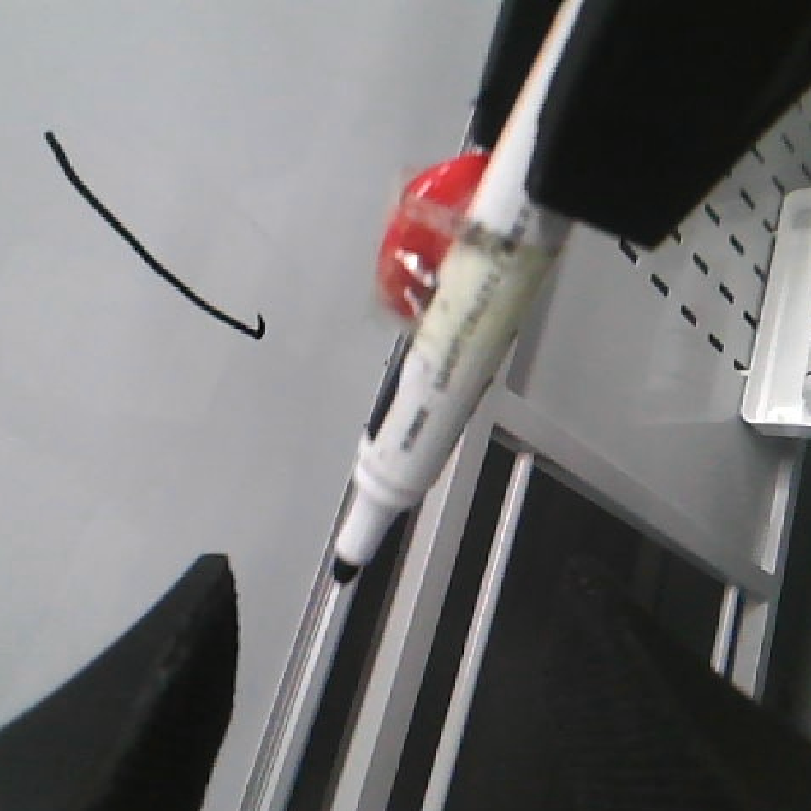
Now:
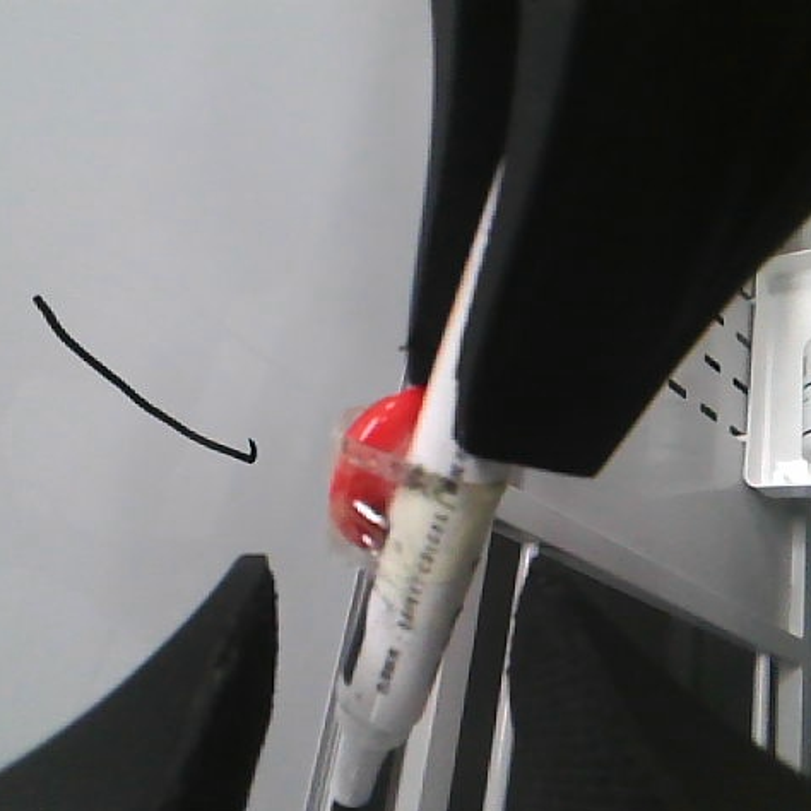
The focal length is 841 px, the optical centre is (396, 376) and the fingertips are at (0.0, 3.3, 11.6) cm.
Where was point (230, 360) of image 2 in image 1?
[244, 229]
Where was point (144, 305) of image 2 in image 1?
[160, 159]
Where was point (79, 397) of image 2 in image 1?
[87, 249]
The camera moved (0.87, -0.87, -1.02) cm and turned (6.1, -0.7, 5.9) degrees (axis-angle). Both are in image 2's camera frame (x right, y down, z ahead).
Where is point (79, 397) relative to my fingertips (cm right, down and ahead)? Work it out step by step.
Same point in image 1: (87, 249)
Lens distortion: small
Without the rotation = (87, 249) rotated by (-6.1, 0.7, -5.9) degrees = (94, 371)
Parallax in y = 371 - 397 = -26 px
Pixels from centre = 371 - 376 = -5 px
Depth = (focal length · move down - pixels from centre · move ahead) / parallax = (841 · (-0.87) - (-5) · (-1.02)) / (-26) = (-731.67 - 5.1) / (-26) = -736.77 / (-26) = 28.3 cm
Right of the camera = (x - centre x) · depth / focal length = (79 - 396) · 28.3 / 841 = -10.7 cm
Down from the camera = (y - centre y) · depth / focal length = (397 - 376) · 28.3 / 841 = 0.7 cm
Offset = (right, down, depth) - fingertips = (-10.7, 0.7, 28.3) - (0.0, 3.3, 11.6) = (-10.7, -2.6, 16.7) cm
Would the fingertips close on that exact spot? no
